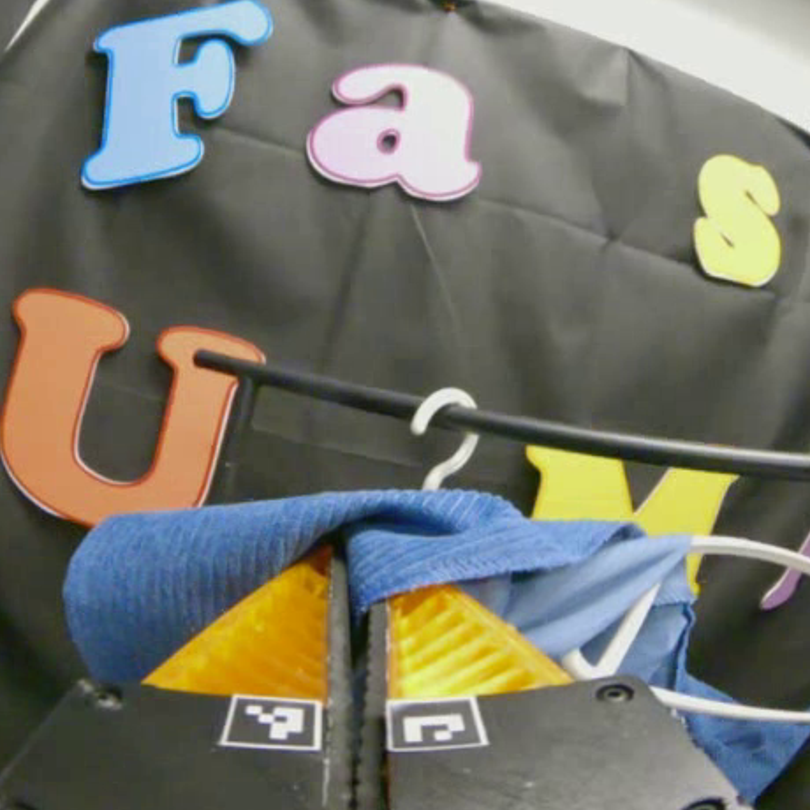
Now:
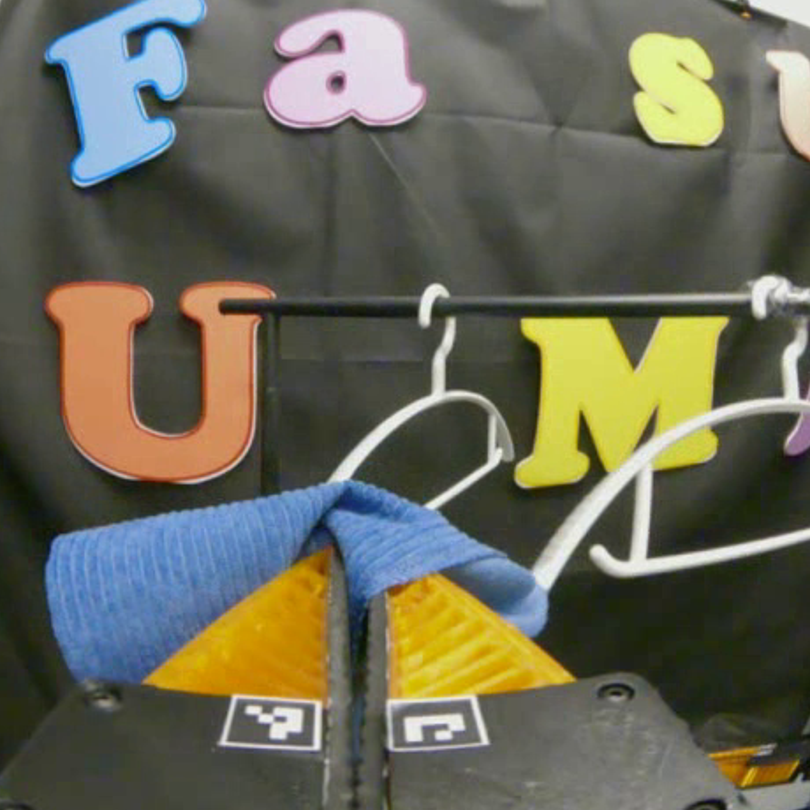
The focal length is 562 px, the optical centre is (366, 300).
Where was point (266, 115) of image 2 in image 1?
[305, 160]
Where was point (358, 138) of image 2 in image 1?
[397, 207]
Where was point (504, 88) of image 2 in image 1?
[563, 186]
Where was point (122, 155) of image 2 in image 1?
[141, 165]
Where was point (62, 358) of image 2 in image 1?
[15, 366]
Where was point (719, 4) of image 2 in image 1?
[796, 135]
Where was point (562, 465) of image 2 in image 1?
hidden
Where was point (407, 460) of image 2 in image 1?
hidden
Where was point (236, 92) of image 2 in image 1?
[280, 127]
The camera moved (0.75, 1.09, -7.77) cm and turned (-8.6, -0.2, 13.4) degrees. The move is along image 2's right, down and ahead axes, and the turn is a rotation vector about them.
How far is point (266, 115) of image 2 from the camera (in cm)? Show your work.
Match in image 1: (305, 160)
Lens distortion: too large to triangulate
Depth by eye ≈ 69.5 cm
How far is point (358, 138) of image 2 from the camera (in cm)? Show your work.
Match in image 1: (397, 207)
Lens distortion: too large to triangulate
Depth by eye ≈ 70.3 cm
